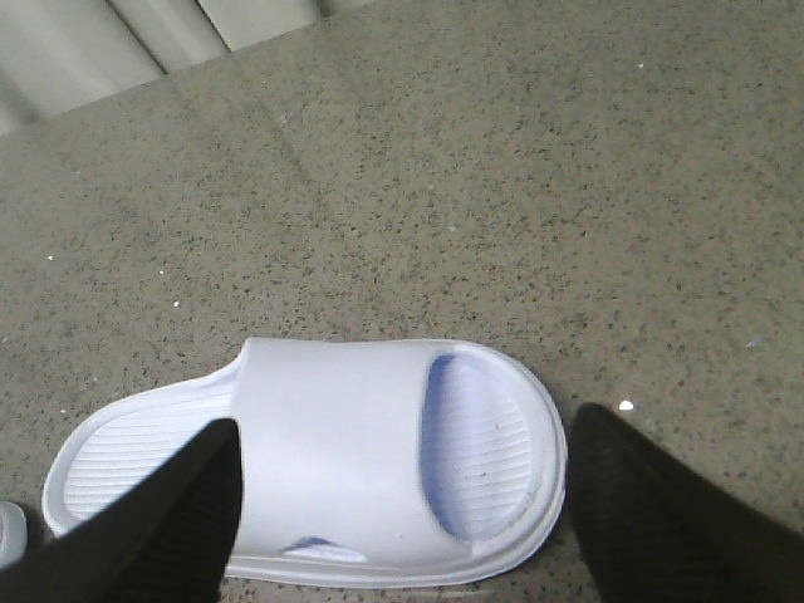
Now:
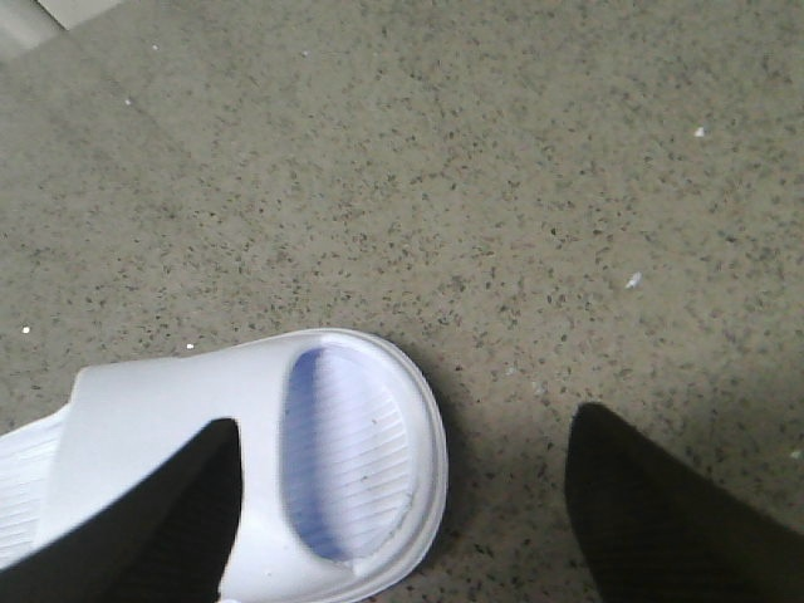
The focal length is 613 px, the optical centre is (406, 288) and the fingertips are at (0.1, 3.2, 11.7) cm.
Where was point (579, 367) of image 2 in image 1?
[694, 412]
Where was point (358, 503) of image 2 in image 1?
[478, 495]
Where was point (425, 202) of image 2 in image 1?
[554, 244]
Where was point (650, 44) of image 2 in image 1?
[787, 130]
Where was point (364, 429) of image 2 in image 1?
[487, 432]
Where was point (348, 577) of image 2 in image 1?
[466, 554]
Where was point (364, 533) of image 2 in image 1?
[483, 521]
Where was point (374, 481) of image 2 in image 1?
[494, 479]
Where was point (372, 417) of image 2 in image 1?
[495, 423]
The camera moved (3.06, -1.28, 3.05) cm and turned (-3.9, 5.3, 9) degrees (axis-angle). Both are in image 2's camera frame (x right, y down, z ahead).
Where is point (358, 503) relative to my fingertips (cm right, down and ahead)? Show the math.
Match in image 1: (478, 495)
Lens distortion: small
Corrected for the turn = (478, 495) rotated by (3.9, -5.3, -9) degrees = (448, 439)
Parallax in x = 448 − 358 = 90 px
Pixels from centre = 448 − 406 = 42 px
Depth = (focal length × move right − pixels from centre × move ahead) / parallax = (613 × 3.06 − 42 × 3.05) / 90 = (1875.78 − 128.1) / 90 = 1747.68 / 90 = 19.4 cm
Right of the camera = (x − centre x) × depth / focal length = (358 − 406) × 19.4 / 613 = -1.5 cm
Down from the camera = (y − centre y) × depth / focal length = (503 − 288) × 19.4 / 613 = 6.8 cm
From the fingertips = (right, down, depth) − fingertips = (-1.5, 6.8, 19.4) − (0.1, 3.2, 11.7) = (-1.6, 3.6, 7.7) cm
Would closing now pinch that exact spot? no
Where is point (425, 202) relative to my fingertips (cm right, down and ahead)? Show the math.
Match in image 1: (554, 244)
Lens distortion: small
Corrected for the turn = (554, 244) rotated by (3.9, -5.3, -9) degrees = (485, 185)
Parallax in x = 485 − 425 = 60 px
Pixels from centre = 485 − 406 = 79 px
Depth = (focal length × move right − pixels from centre × move ahead) / parallax = (613 × 3.06 − 79 × 3.05) / 60 = (1875.78 − 240.95) / 60 = 1634.83 / 60 = 27.2 cm
Right of the camera = (x − centre x) × depth / focal length = (425 − 406) × 27.2 / 613 = 0.8 cm
Down from the camera = (y − centre y) × depth / focal length = (202 − 288) × 27.2 / 613 = -3.8 cm
From the fingertips = (right, down, depth) − fingertips = (0.8, -3.8, 27.2) − (0.1, 3.2, 11.7) = (0.7, -7.0, 15.5) cm
Would closing now pinch that exact spot? no
